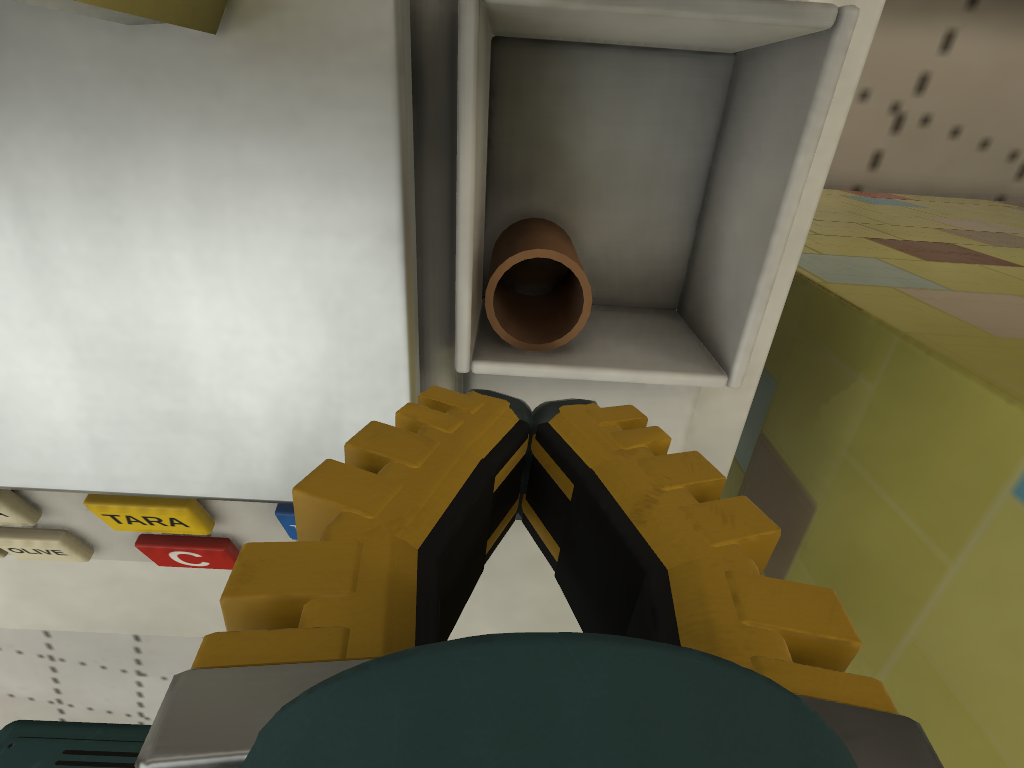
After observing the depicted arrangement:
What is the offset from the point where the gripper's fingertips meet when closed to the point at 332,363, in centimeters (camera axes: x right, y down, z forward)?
(-6.5, -2.8, 6.1)

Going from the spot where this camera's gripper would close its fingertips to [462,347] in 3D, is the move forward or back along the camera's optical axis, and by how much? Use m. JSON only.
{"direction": "forward", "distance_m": 0.071}

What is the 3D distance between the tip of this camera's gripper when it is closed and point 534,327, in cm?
10.7

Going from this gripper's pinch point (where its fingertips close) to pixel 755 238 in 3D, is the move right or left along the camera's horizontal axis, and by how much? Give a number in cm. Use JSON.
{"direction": "right", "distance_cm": 8.2}

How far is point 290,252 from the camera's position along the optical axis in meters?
0.159

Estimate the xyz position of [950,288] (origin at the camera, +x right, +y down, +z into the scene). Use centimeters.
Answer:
(36.5, -7.9, 42.5)

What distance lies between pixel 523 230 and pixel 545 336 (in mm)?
46

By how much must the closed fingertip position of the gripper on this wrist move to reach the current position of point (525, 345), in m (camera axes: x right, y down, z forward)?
(0.002, -0.036, 0.082)

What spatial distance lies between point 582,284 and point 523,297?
6.2 centimetres

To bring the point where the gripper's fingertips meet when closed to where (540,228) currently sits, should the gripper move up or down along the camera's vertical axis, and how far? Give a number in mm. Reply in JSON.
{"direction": "up", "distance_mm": 85}

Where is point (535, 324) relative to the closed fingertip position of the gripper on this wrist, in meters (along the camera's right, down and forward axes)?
(0.007, -0.046, 0.100)

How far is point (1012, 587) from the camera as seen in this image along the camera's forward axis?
0.244 meters

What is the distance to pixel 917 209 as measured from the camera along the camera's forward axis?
0.866 metres

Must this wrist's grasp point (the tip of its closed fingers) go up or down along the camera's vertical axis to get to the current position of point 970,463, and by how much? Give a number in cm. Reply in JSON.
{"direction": "down", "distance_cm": 2.1}

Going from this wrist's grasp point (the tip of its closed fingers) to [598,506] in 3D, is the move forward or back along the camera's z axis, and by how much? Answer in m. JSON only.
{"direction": "back", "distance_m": 0.027}

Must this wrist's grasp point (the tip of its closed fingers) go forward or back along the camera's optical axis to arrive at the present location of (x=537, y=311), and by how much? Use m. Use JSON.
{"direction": "forward", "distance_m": 0.113}

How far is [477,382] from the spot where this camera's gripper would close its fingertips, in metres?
0.115

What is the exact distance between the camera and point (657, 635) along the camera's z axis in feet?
0.220

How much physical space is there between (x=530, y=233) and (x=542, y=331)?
39 millimetres

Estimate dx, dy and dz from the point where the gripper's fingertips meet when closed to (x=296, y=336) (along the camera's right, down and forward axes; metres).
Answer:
(-0.076, -0.037, 0.056)
